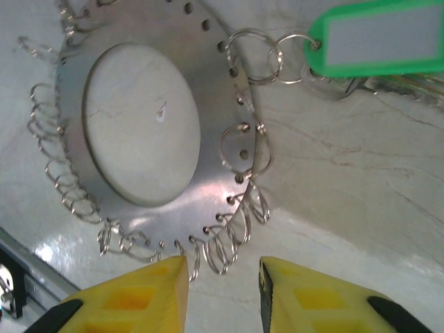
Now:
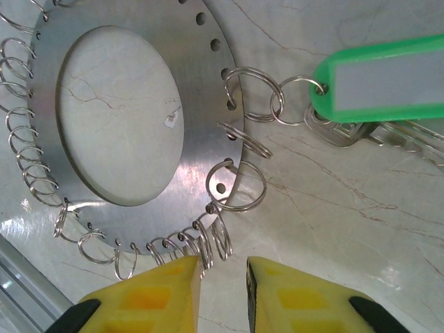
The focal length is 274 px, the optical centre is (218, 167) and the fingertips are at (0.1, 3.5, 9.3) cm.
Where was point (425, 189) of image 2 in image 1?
[380, 126]
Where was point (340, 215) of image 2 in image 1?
[313, 167]
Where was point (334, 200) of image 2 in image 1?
[306, 155]
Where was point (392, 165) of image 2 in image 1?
[347, 111]
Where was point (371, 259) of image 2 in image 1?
[350, 203]
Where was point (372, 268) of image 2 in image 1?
[352, 211]
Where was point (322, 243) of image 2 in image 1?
[305, 198]
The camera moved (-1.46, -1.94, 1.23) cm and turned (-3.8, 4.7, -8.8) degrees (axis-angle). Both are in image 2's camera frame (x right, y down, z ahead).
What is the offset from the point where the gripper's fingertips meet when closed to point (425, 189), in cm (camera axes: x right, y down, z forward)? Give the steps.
Match in image 1: (380, 126)
Lens distortion: small
Corrected for the turn = (380, 126) rotated by (3.8, -4.7, 8.8) degrees = (358, 132)
Parallax in x = 358 - 425 = -67 px
Pixels from centre = 358 - 218 = 140 px
Depth = (focal length * move right - pixels from centre * move ahead) / parallax = (274 * (-1.46) - 140 * 1.23) / (-67) = (-400.04 - 172.2) / (-67) = -572.24 / (-67) = 8.5 cm
Right of the camera = (x - centre x) * depth / focal length = (425 - 218) * 8.5 / 274 = 6.4 cm
Down from the camera = (y - centre y) * depth / focal length = (189 - 167) * 8.5 / 274 = 0.7 cm
Offset = (right, down, depth) - fingertips = (6.4, 0.7, 8.5) - (0.1, 3.5, 9.3) = (6.3, -2.8, -0.8) cm
If I closed now, would that point be between the fingertips? no
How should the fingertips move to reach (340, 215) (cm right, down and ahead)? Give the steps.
Match in image 1: (313, 167)
Lens distortion: small
Corrected for the turn = (313, 167) rotated by (3.8, -4.7, 8.8) degrees = (289, 162)
Parallax in y = 162 - 215 = -53 px
Pixels from centre = 162 - 167 = -5 px
Depth = (focal length * move down - pixels from centre * move ahead) / parallax = (274 * (-1.94) - (-5) * 1.23) / (-53) = (-531.56 - (-6.15)) / (-53) = -525.41 / (-53) = 9.9 cm
Right of the camera = (x - centre x) * depth / focal length = (340 - 218) * 9.9 / 274 = 4.4 cm
Down from the camera = (y - centre y) * depth / focal length = (215 - 167) * 9.9 / 274 = 1.7 cm
Offset = (right, down, depth) - fingertips = (4.4, 1.7, 9.9) - (0.1, 3.5, 9.3) = (4.3, -1.8, 0.6) cm
If I closed now, would that point be between the fingertips? maybe
